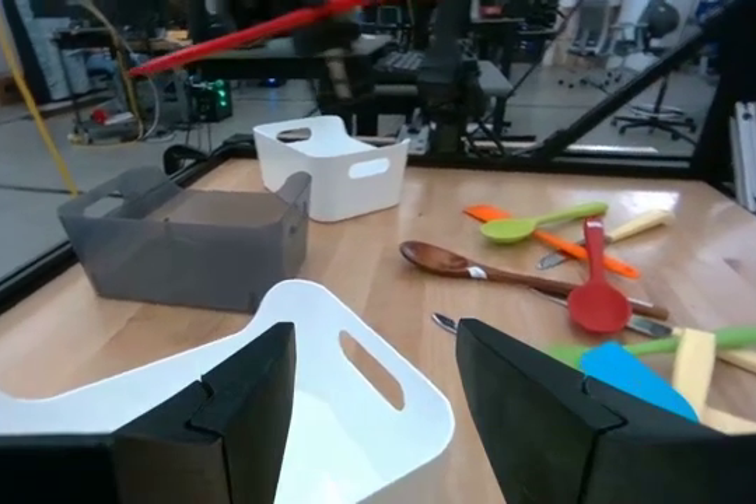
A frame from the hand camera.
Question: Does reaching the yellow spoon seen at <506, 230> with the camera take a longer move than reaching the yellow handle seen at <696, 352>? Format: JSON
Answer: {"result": "yes"}

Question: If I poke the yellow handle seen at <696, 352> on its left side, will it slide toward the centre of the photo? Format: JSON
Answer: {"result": "no"}

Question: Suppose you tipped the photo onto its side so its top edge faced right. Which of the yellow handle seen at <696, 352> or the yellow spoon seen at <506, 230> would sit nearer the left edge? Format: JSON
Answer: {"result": "the yellow handle"}

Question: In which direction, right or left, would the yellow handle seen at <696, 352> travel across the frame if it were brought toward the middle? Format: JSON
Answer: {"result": "left"}

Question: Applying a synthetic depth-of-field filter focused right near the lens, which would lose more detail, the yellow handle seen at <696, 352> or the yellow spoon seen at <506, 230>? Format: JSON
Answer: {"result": "the yellow spoon"}

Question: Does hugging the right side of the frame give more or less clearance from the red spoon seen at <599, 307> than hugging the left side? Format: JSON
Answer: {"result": "less"}

